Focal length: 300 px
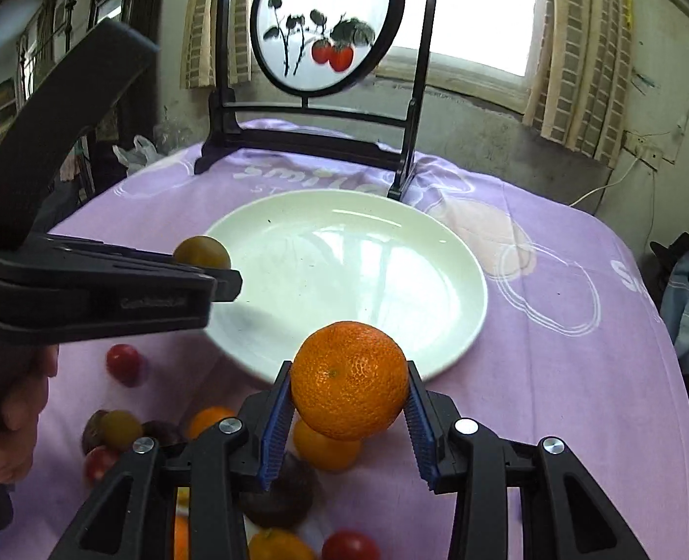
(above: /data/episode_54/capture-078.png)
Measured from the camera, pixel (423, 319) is twenty-four centimetres away.
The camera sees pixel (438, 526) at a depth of thirteen centimetres.
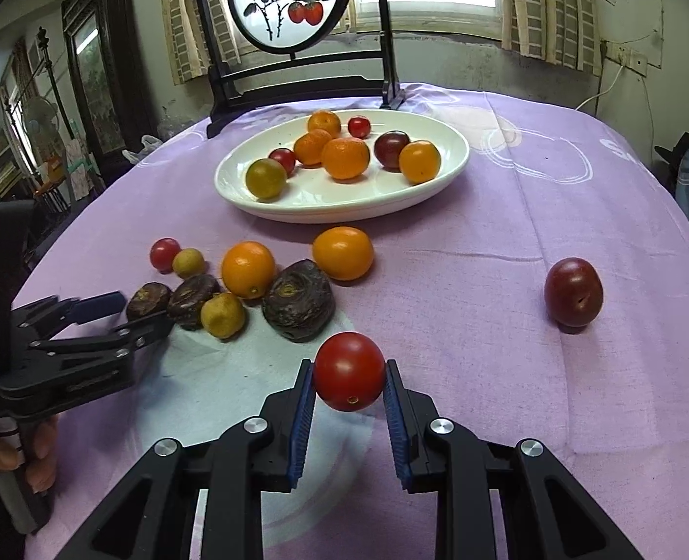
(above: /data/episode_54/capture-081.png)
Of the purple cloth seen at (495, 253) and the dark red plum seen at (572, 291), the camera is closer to the dark red plum.
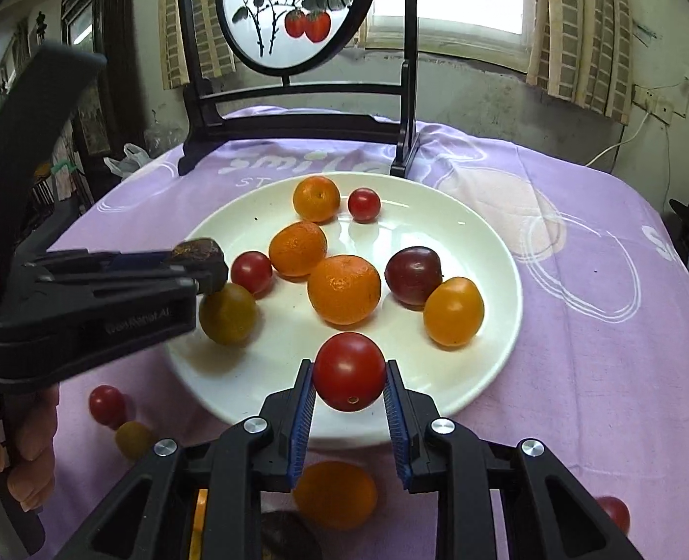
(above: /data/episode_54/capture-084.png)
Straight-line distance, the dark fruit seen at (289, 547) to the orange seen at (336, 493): four centimetres.
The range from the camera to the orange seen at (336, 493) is eleven centimetres.
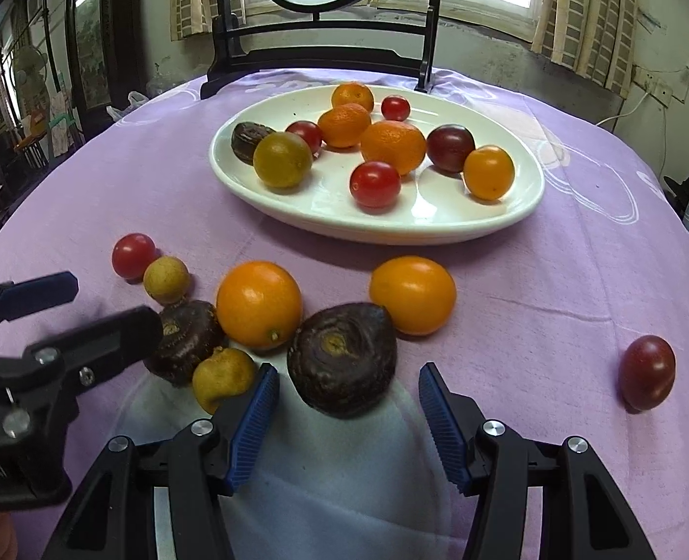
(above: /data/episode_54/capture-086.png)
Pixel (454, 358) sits thirteen centimetres from the camera.
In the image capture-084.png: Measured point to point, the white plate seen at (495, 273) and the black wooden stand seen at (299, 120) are thirty-four centimetres apart.
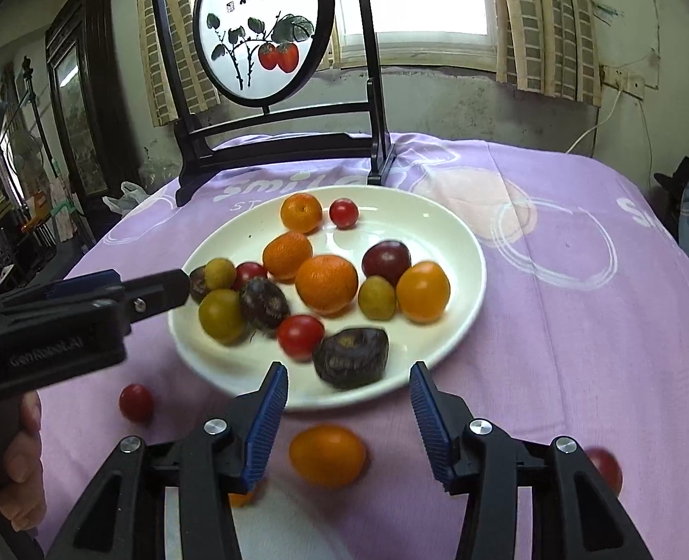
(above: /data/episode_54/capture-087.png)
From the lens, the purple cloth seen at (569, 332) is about eighteen centimetres away.
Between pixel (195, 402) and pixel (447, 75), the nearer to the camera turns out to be pixel (195, 402).
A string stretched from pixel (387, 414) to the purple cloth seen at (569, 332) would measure fifteen centimetres.
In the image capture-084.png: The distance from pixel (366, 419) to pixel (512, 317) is ten centimetres.
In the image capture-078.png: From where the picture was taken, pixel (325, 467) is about fourteen centimetres away.
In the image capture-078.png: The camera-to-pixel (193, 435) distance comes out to fourteen centimetres.
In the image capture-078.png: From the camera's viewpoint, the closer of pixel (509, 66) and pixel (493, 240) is pixel (493, 240).
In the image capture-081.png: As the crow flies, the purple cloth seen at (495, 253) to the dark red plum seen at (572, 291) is seven centimetres.
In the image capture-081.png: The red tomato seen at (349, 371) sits ten centimetres from the camera.
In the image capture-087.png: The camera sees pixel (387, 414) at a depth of seventeen centimetres.
